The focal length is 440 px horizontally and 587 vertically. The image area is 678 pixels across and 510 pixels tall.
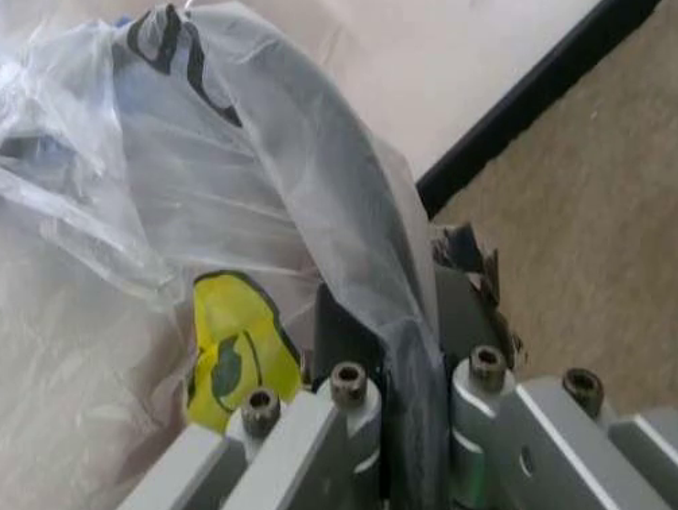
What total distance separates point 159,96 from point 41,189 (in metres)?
0.054

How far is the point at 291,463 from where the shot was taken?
0.225 ft

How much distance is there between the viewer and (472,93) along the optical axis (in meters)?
0.489

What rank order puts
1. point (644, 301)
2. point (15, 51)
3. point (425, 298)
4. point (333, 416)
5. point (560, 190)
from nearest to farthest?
point (333, 416) < point (425, 298) < point (15, 51) < point (644, 301) < point (560, 190)

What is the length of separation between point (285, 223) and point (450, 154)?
41.4cm

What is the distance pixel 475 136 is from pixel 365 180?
44.7 centimetres

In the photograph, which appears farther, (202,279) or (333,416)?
(202,279)

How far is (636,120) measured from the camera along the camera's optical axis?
1.495 feet

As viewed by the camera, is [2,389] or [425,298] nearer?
[425,298]

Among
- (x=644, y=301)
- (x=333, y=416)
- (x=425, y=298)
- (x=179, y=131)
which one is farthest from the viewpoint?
(x=644, y=301)

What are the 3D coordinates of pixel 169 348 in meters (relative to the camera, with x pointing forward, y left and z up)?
(0.156, 0.061, -0.025)

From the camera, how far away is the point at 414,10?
417mm

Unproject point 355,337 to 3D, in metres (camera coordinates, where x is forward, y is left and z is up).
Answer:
(0.103, -0.004, -0.015)

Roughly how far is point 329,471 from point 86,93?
0.129 metres

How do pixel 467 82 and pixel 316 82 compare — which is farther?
pixel 467 82

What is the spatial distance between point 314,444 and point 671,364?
40.6 centimetres

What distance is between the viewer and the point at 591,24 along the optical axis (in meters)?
0.480

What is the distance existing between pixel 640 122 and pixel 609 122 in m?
0.028

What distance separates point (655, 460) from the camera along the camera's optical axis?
7.0 centimetres

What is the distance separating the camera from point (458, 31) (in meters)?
0.444

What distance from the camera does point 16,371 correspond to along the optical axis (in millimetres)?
155

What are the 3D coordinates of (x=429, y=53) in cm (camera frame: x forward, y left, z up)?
(44.6, -9.1, 15.3)

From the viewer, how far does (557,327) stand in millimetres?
428
